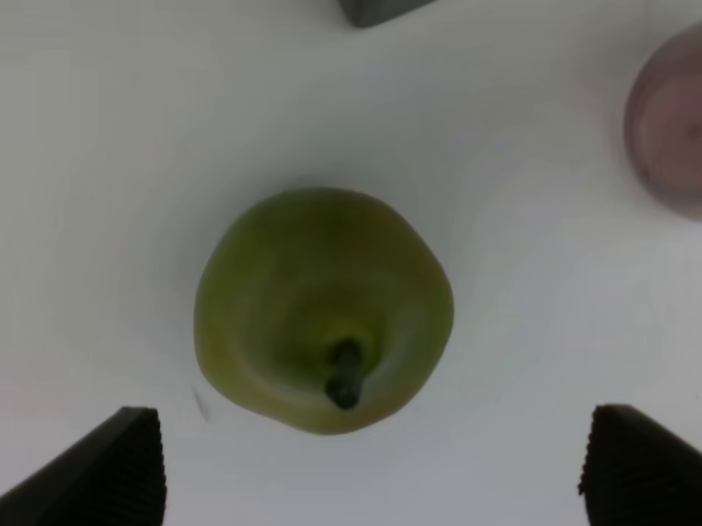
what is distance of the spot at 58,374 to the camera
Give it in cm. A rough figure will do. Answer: Around 22 centimetres
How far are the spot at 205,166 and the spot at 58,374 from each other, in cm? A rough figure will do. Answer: Around 8 centimetres
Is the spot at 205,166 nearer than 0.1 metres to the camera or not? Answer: No
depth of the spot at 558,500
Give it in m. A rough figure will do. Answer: Around 0.24 metres
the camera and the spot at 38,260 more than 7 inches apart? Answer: Yes
